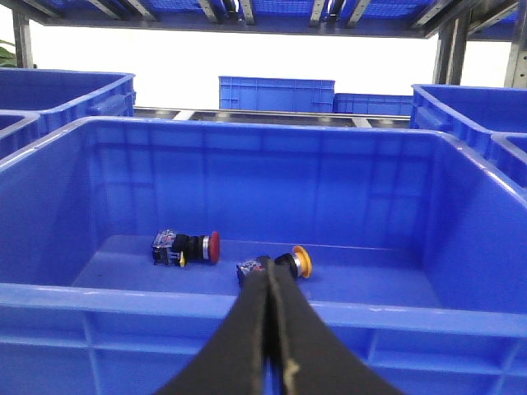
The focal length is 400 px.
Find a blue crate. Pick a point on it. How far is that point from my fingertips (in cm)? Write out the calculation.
Where the fingertips would meet: pixel (271, 299), depth ≈ 11.7 cm
Blue crate: pixel (240, 92), depth ≈ 150.4 cm
Ahead = object depth - fingertip depth = 150.4 - 11.7 = 138.7 cm
Right of the fingertips ≈ -7.8 cm
Down from the fingertips ≈ -38.6 cm
Straight-line distance = √(ahead² + right² + down²) = √(138.7² + (-7.8)² + (-38.6)²) = 144.2 cm
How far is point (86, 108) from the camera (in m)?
0.587
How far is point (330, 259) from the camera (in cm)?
50.6
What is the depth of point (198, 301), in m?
0.193
